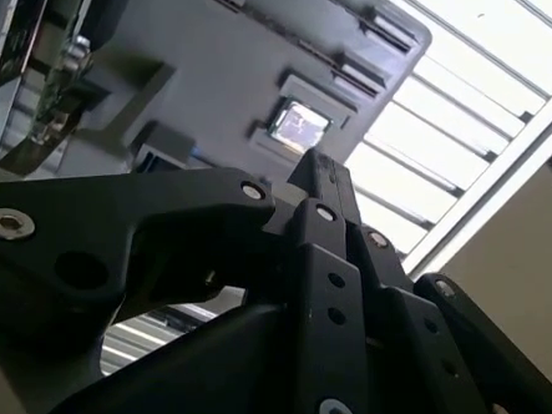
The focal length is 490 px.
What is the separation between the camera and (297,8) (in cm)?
32.0

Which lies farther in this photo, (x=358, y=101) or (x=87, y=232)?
(x=358, y=101)

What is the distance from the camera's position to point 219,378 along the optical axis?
2.78 inches

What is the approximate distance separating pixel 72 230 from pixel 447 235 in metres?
0.39

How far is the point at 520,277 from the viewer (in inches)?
58.23

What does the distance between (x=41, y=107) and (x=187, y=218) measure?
0.788 ft

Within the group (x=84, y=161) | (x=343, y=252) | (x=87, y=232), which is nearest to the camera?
(x=87, y=232)

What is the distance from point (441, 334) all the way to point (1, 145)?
1.322 ft

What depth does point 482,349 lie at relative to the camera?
0.10m

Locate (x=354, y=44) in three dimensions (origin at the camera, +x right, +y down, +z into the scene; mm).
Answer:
(54, -111, 330)

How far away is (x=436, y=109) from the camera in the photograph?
0.36 metres

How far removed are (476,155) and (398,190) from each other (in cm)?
6.8

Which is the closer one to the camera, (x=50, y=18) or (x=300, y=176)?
(x=300, y=176)

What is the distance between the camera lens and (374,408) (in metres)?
0.07

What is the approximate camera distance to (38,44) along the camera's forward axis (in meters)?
0.35

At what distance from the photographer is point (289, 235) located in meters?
0.11

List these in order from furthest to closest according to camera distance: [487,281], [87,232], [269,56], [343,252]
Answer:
[487,281] > [269,56] > [343,252] > [87,232]

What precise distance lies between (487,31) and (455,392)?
12.56 inches

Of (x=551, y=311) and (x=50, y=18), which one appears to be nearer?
(x=50, y=18)

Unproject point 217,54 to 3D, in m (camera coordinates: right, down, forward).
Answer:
(-0.040, -0.106, 0.341)

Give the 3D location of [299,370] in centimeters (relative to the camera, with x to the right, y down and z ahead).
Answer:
(0.3, 2.2, 6.8)

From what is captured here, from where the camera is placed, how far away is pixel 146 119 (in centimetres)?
31.1

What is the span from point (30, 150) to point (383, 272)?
0.25 meters
